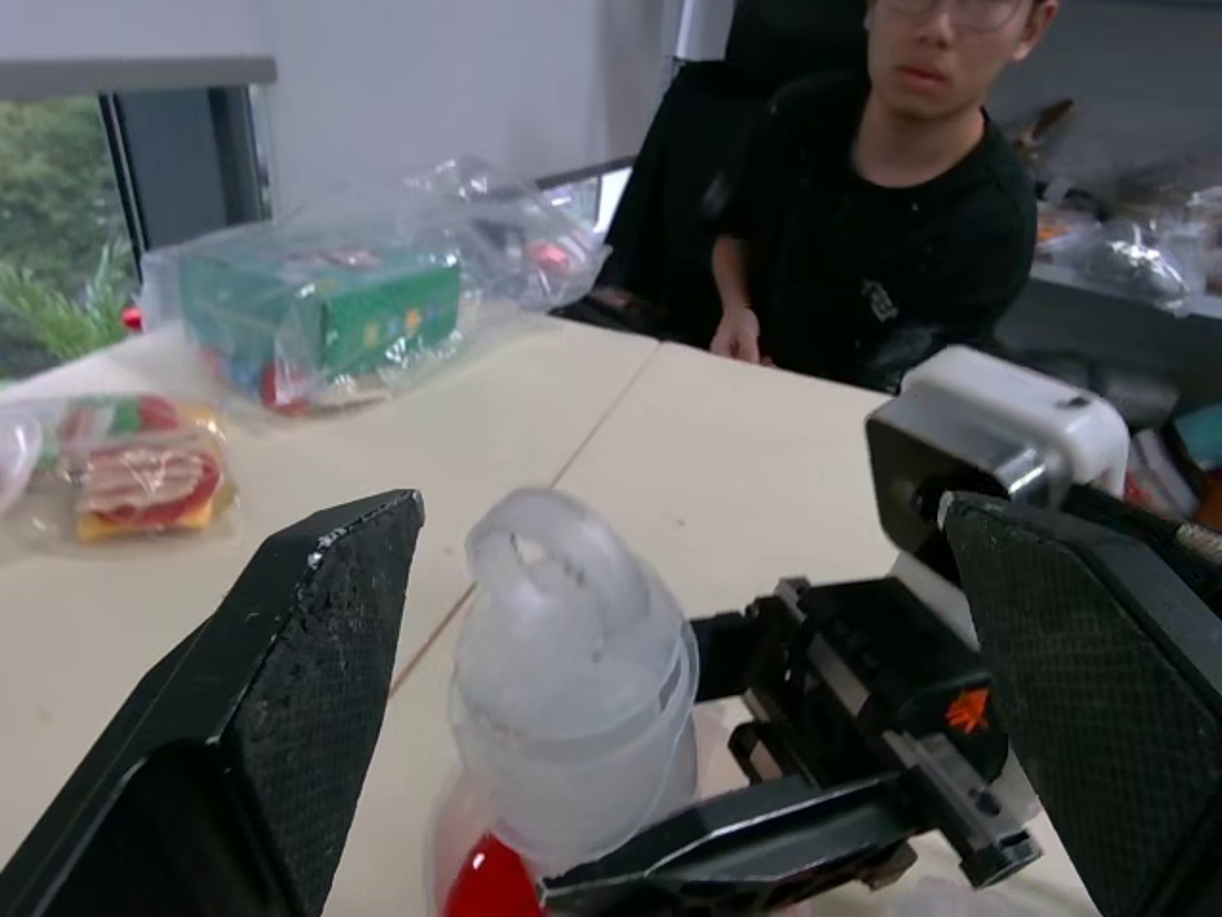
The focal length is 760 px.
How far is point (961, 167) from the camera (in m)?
0.862
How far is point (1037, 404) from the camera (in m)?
0.148
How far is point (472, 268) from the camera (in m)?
0.630
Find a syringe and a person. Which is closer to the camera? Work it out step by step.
Syringe: pixel (571, 667), depth: about 12.7 cm
Person: pixel (877, 209), depth: about 89.3 cm
Compare the depths: 12.7 < 89.3
Closer: syringe
